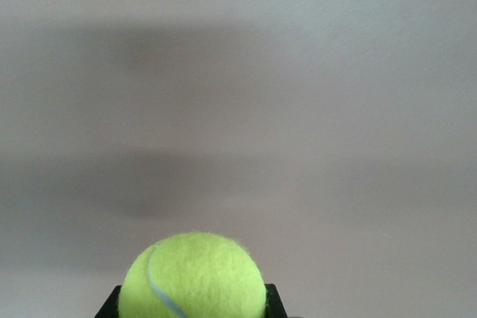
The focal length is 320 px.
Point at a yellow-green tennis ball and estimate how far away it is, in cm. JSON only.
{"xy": [191, 306], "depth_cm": 11.4}
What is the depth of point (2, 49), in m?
0.248
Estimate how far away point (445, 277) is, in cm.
32.2
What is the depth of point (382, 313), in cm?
35.0
